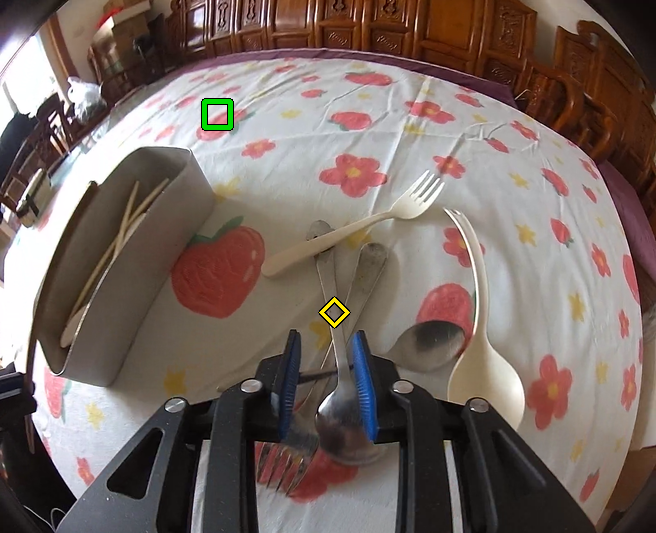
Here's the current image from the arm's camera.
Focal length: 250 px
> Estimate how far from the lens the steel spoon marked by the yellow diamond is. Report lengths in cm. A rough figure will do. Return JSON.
{"value_cm": 15}
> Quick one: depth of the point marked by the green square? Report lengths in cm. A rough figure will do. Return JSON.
{"value_cm": 29}
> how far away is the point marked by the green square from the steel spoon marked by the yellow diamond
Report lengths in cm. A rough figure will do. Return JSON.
{"value_cm": 33}
